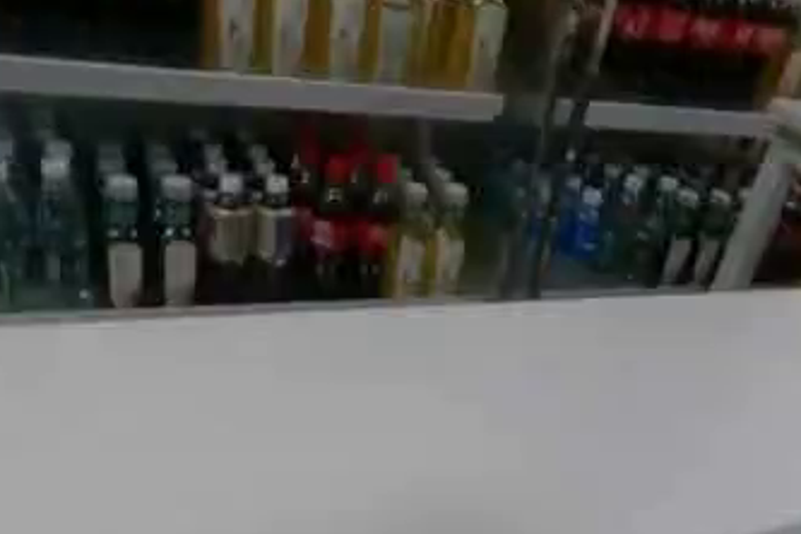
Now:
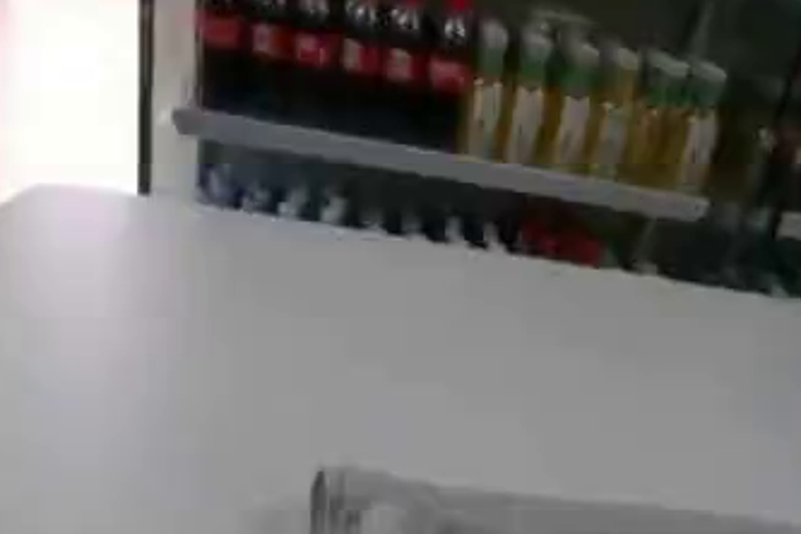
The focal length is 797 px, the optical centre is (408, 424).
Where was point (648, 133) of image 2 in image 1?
[431, 22]
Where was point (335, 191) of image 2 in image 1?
[49, 128]
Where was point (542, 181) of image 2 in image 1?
[319, 94]
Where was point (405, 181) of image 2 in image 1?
[136, 102]
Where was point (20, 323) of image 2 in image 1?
out of view
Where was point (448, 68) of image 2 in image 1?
out of view
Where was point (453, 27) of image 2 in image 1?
out of view
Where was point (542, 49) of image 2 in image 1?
out of view
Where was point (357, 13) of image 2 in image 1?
out of view
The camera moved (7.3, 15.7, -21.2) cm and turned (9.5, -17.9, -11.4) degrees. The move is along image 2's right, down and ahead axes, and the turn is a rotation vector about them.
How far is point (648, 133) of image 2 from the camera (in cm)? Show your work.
Match in image 1: (431, 22)
Lens distortion: small
With the camera's turn undone = (431, 22) rotated by (-9.5, 17.9, 11.4) degrees = (748, 191)
Disparity in x = 748 - 648 = 100 px
Pixels from centre = 748 - 408 = 340 px
Depth = (focal length * move right - pixels from centre * move ahead) / disparity = (797 * 7.3 - 340 * (-21.2)) / 100 = (5818.1 - (-7208)) / 100 = 13026.1 / 100 = 130.3 cm
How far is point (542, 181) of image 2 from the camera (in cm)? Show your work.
Match in image 1: (319, 94)
Lens distortion: small
With the camera's turn undone = (319, 94) rotated by (-9.5, 17.9, 11.4) degrees = (621, 248)
Disparity in x = 621 - 542 = 79 px
Pixels from centre = 621 - 408 = 213 px
Depth = (focal length * move right - pixels from centre * move ahead) / disparity = (797 * 7.3 - 213 * (-21.2)) / 79 = (5818.1 - (-4515.6)) / 79 = 10333.7 / 79 = 130.8 cm
